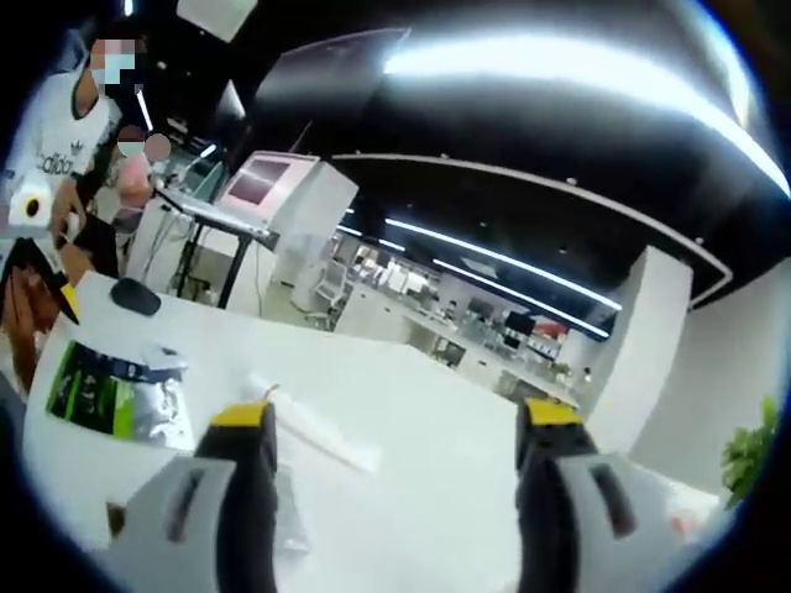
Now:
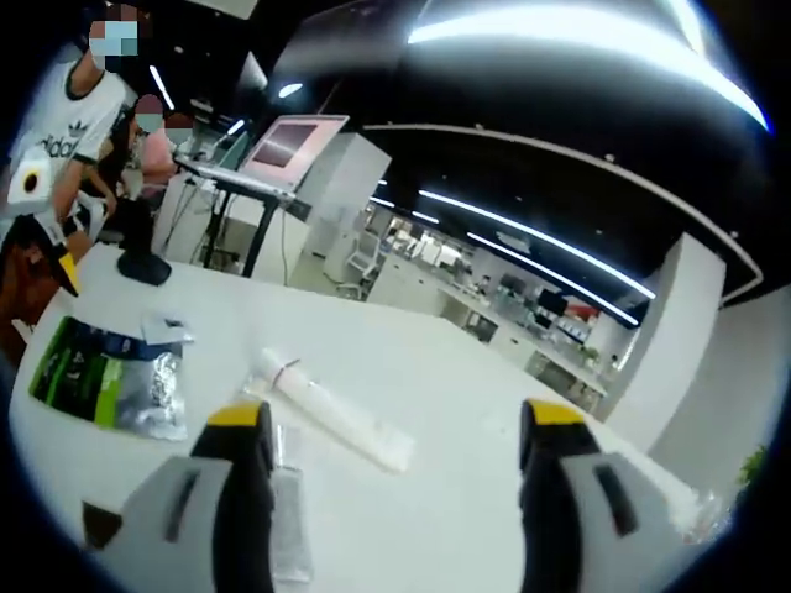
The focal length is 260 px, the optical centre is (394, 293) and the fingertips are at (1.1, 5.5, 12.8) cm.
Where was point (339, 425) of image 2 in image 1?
[318, 436]
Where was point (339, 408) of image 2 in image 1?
[317, 422]
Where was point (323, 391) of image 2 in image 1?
[303, 408]
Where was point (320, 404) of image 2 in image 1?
[301, 419]
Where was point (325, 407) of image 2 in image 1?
[306, 421]
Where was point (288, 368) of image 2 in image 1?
[273, 390]
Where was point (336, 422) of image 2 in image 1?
[315, 433]
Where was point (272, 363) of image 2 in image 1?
[258, 387]
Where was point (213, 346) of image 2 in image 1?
[205, 372]
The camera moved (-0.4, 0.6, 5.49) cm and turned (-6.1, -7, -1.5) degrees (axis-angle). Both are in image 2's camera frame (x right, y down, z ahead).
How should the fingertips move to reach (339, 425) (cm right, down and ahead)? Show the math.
In image 1: (318, 436)
Lens distortion: too large to triangulate
Estimated depth ~ 23.0 cm
Right of the camera ~ -5.5 cm
Down from the camera ~ 13.2 cm
Offset = (right, down, depth) - fingertips = (-5.5, 13.2, 23.0) - (1.1, 5.5, 12.8) = (-6.6, 7.7, 10.2) cm
Between the fingers? no
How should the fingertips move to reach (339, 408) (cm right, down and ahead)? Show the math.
In image 1: (317, 422)
Lens distortion: too large to triangulate
Estimated depth ~ 24.2 cm
Right of the camera ~ -5.6 cm
Down from the camera ~ 11.7 cm
Offset = (right, down, depth) - fingertips = (-5.6, 11.7, 24.2) - (1.1, 5.5, 12.8) = (-6.7, 6.2, 11.4) cm
Between the fingers? no
